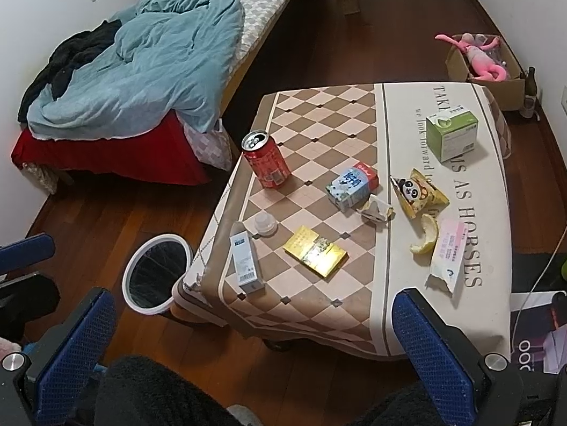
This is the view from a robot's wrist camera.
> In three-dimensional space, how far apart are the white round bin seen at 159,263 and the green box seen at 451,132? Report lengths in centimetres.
90.4 centimetres.
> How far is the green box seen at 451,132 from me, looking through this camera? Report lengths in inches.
19.7 inches.
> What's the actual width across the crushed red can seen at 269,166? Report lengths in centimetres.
6.2 centimetres.
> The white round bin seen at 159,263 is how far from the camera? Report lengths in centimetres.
103.5 centimetres.
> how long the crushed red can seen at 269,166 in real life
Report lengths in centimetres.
11.9 centimetres.
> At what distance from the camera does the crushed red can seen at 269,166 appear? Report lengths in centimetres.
63.8 centimetres.
